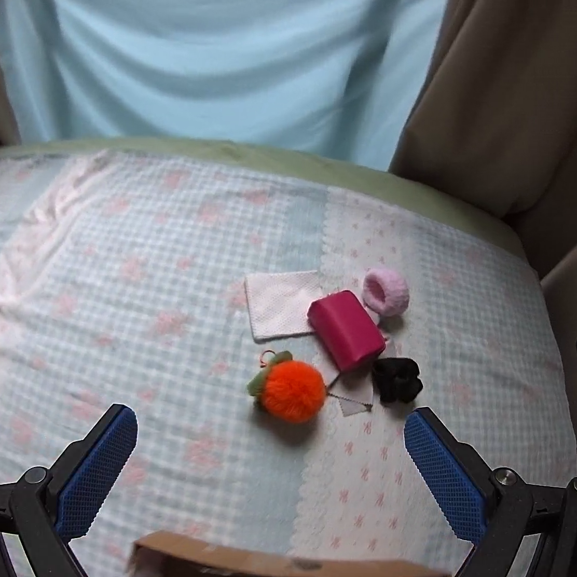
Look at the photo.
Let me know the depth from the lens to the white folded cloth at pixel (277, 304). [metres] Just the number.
0.440
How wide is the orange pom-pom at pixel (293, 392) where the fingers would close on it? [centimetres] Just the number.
7.9
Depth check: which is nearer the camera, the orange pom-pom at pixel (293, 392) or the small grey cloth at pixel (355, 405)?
orange pom-pom
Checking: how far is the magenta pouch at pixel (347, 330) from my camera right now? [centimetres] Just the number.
39.0
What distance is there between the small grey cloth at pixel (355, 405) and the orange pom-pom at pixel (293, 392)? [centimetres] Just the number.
10.7
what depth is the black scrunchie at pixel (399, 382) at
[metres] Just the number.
0.367
